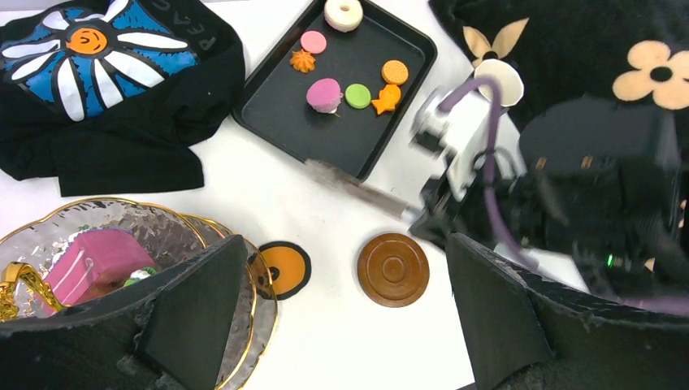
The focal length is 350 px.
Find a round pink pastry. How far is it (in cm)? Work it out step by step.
Pixel: (323, 93)
Endpoints: (306, 95), (342, 95)
Span in pixels = 342 − 306 = 36 px
Real span ≈ 5.6 cm
Depth = focal length × real span / span in pixels = 350 × 5.6 / 36 = 54.4 cm
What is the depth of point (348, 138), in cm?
57.5
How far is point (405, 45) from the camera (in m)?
0.656
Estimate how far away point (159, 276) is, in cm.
9.6
